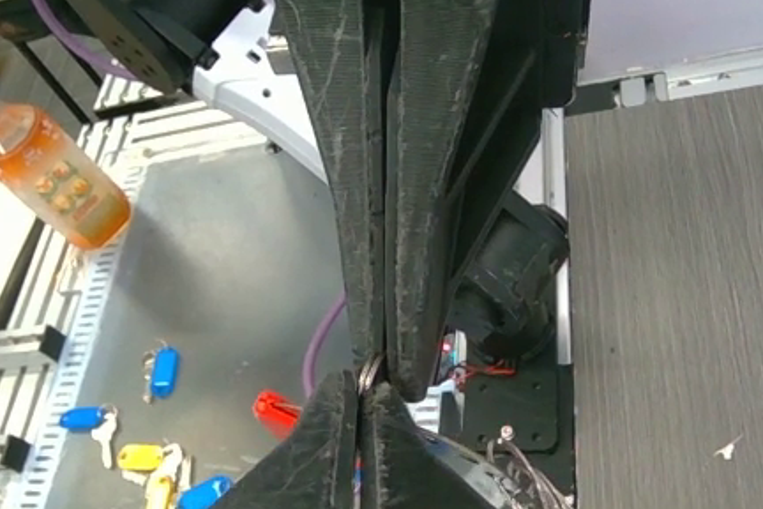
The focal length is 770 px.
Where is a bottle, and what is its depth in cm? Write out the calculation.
Pixel: (29, 152)
Endpoints: (10, 188), (64, 133)
Span in the image = sqrt((64 - 10)**2 + (188 - 133)**2) = 77 px
True span ~ 7.3 cm
Distance from the camera = focal length * true span / span in the image = 770 * 7.3 / 77 = 73.0 cm
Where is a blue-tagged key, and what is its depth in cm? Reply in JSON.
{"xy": [80, 417], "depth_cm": 70.7}
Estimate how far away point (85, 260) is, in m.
0.827
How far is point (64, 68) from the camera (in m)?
1.682
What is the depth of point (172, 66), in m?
0.445
